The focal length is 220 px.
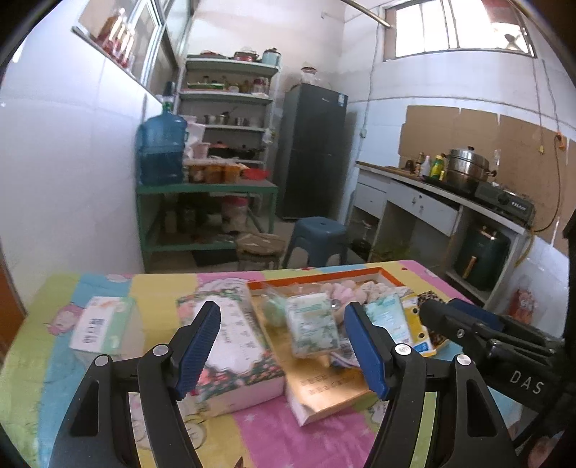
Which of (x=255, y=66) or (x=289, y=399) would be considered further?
(x=255, y=66)

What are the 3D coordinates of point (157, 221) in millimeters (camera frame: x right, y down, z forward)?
(-1025, -201, 1583)

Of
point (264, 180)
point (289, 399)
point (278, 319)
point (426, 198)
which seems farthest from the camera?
point (264, 180)

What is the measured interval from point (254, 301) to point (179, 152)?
1069mm

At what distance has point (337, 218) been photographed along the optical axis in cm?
257.8

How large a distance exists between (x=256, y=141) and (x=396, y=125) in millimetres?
1493

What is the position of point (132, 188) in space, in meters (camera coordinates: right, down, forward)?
(-0.778, -0.294, 0.914)

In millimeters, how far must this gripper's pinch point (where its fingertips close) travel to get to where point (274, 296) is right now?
170

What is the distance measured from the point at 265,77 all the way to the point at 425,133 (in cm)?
186.6

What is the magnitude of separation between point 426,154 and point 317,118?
113.6 cm

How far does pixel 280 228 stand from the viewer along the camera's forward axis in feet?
7.324

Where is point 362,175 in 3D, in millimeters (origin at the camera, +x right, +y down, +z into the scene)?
(538, -492, 1420)

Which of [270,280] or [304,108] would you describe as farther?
[304,108]

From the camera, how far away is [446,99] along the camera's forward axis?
42.48 inches

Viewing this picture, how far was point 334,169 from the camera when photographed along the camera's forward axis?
233.7 cm

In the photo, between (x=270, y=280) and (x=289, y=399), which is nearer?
(x=289, y=399)

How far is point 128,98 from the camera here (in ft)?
2.049

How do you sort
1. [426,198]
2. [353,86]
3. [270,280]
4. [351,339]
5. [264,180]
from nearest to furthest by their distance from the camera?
1. [351,339]
2. [270,280]
3. [426,198]
4. [264,180]
5. [353,86]

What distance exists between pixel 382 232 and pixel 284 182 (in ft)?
4.096

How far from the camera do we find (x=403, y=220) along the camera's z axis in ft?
4.373

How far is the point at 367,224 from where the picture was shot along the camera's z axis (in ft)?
5.062

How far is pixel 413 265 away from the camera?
1.864ft

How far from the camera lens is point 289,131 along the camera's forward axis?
6.843 ft

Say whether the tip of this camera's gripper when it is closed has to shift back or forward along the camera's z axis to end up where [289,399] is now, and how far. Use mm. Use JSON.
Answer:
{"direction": "forward", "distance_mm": 60}

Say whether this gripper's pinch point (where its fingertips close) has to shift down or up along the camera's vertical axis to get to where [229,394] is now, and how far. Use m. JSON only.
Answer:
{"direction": "down", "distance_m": 0.095}

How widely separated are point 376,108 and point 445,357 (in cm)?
233.8

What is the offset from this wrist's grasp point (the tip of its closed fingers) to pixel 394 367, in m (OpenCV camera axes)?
(0.042, 0.012, -0.062)
